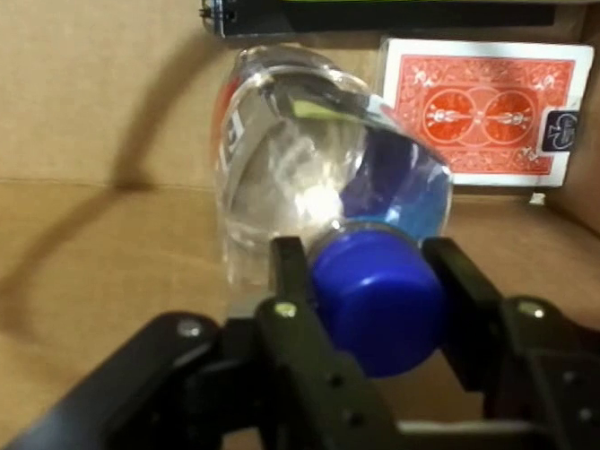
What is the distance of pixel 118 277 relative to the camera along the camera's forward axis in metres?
0.22

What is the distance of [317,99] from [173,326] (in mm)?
115

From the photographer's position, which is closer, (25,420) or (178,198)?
(25,420)

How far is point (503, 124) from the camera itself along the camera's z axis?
0.974ft

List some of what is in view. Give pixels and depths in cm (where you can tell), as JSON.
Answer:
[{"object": "red card deck", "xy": [484, 112], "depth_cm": 29.3}, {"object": "clear bottle", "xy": [291, 158]}, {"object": "box", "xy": [13, 58], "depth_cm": 26.8}, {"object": "spiral notebook", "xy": [247, 8], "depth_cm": 26.4}]

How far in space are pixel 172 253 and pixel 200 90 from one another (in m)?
0.08

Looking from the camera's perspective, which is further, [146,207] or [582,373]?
[146,207]

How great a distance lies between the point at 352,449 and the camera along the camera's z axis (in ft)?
0.27

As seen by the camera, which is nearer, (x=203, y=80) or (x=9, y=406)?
(x=9, y=406)

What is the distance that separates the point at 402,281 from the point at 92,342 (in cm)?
9.1

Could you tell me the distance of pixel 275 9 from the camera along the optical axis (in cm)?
26.6

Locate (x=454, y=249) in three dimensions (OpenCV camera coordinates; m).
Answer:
(0.038, 0.006, 0.169)

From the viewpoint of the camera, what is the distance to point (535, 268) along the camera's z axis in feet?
0.84

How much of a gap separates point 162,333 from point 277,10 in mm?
184

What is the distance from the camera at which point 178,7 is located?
0.889 ft

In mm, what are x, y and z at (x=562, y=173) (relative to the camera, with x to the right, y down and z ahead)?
(120, -24, 312)

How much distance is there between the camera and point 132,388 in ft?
0.34

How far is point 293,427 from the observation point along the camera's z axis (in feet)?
0.31
